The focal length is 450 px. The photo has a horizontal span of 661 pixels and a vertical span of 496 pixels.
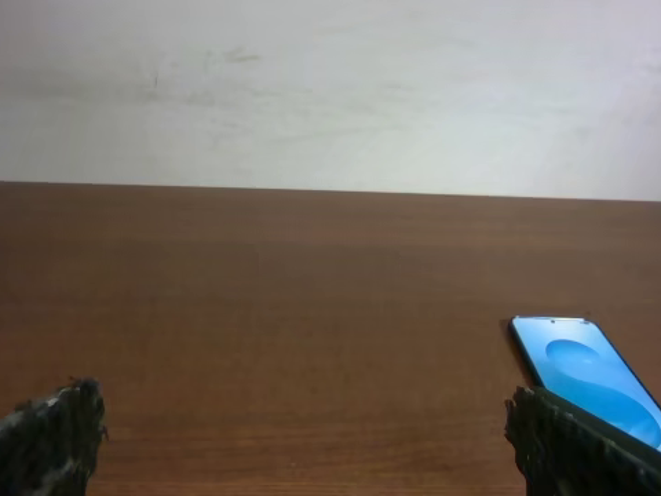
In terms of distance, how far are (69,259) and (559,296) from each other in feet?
1.608

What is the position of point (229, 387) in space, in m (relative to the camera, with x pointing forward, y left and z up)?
(0.316, 0.072, -0.100)

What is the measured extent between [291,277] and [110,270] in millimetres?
178

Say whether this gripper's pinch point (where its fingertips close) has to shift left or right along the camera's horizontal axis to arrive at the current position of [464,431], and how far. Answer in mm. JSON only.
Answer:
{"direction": "right", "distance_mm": 93}

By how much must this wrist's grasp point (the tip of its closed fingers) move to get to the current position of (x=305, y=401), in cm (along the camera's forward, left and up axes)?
(21.6, 1.3, -7.3)

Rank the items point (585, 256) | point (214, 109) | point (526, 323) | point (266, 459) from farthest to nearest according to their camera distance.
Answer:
point (214, 109) → point (585, 256) → point (526, 323) → point (266, 459)

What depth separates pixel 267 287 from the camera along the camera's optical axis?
42.6 centimetres

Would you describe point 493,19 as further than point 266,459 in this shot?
Yes

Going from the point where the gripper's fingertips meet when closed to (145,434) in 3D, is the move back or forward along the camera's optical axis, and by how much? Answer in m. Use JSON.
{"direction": "forward", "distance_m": 0.183}

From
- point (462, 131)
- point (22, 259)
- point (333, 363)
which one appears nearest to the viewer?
point (333, 363)

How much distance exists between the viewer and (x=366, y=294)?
0.426 m

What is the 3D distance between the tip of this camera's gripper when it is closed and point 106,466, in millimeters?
228

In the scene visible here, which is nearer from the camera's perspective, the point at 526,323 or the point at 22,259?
the point at 526,323

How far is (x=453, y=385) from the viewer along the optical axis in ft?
1.097

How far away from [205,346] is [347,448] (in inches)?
5.43

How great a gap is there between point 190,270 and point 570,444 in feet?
1.327

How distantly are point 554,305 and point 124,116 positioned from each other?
0.542 meters

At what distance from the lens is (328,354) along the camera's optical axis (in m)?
0.352

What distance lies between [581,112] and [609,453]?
644 mm

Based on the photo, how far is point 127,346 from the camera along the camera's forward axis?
1.128ft

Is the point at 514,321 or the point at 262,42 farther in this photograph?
the point at 262,42

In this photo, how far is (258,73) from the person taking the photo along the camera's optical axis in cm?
54.8

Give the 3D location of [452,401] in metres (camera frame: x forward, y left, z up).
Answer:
(0.321, -0.087, -0.109)

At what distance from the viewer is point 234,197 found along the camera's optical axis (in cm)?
59.6

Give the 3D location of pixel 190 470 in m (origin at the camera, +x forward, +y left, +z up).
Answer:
(0.260, 0.083, -0.132)

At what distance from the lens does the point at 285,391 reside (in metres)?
0.317

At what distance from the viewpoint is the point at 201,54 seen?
532mm
